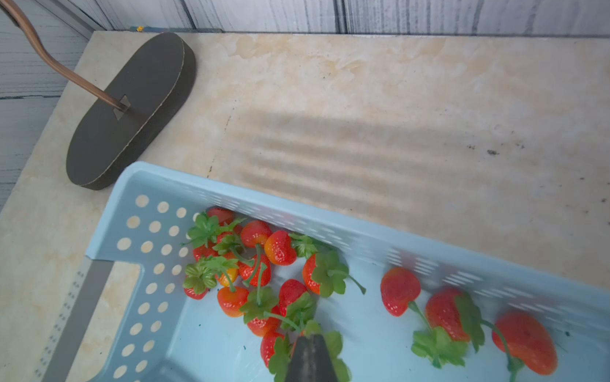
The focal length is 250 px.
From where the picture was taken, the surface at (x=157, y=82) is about 29.3 centimetres away.
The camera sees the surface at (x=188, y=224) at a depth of 19.5 centimetres.
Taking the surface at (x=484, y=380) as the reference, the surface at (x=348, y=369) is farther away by 2.8 centimetres.
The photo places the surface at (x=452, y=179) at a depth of 16.3 centimetres.
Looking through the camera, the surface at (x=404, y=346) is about 14.3 centimetres away.
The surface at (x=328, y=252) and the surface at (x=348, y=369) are 6.8 centimetres apart.
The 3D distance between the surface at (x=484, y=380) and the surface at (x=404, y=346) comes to 4.0 centimetres.
